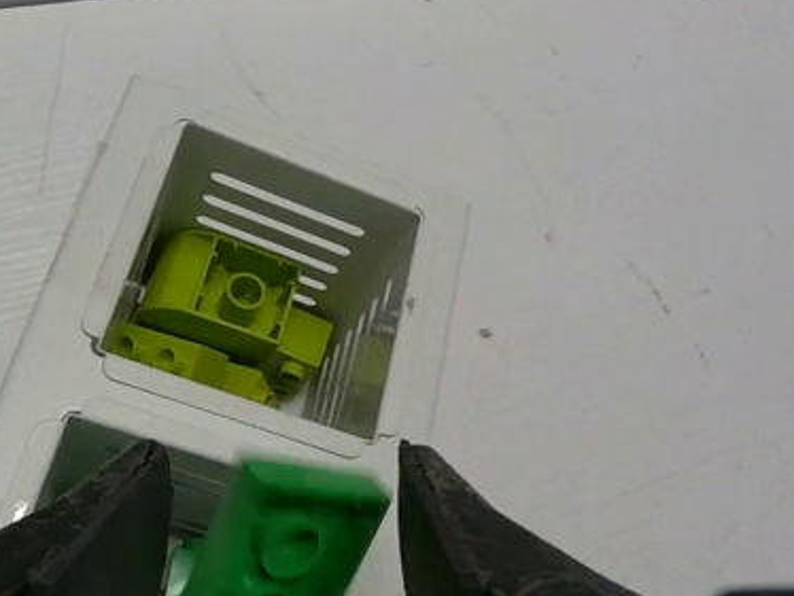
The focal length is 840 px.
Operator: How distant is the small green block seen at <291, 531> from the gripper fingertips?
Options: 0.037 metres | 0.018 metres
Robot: 0.018 metres
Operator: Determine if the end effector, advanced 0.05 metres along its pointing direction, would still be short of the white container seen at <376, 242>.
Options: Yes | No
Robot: Yes
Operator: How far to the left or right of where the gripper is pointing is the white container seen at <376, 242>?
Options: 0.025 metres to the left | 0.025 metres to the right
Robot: 0.025 metres to the right
